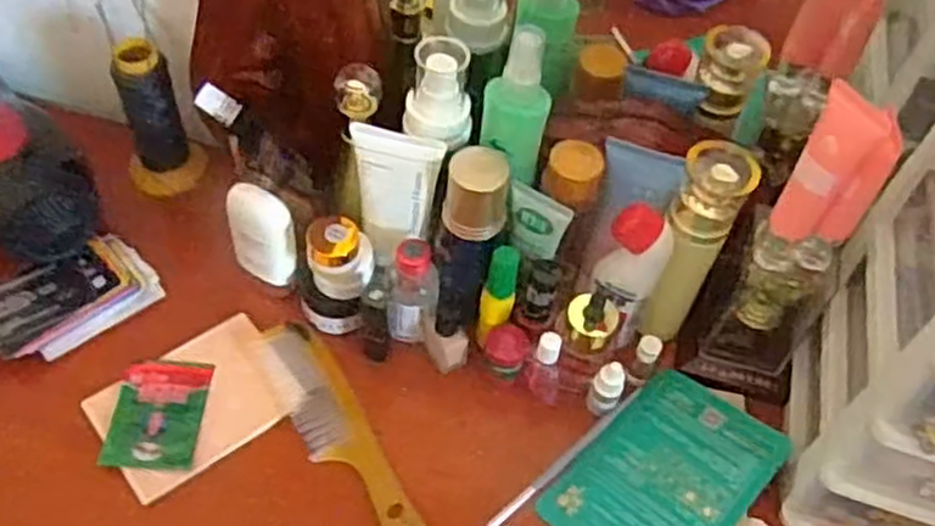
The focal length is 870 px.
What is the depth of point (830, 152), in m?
0.47
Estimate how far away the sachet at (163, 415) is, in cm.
57.6
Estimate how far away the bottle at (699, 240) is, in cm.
58.0
